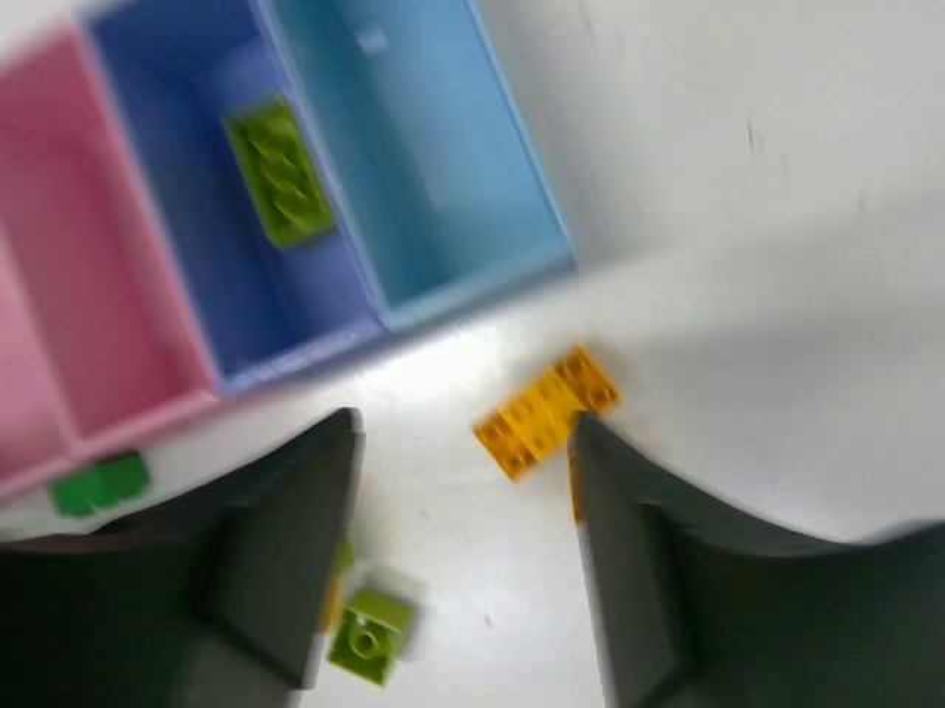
side-to-side offset of the yellow-orange lego near (x=526, y=428) from fingertips
Measure in inches. Digits only. Count right as positive.
0.9
Do I correct left or right to get aligned with the light blue bin near (x=445, y=199)?
left
With respect to the TCP, which is closer, the dark blue bin near (x=188, y=62) or the lime green brick near (x=293, y=210)?
lime green brick
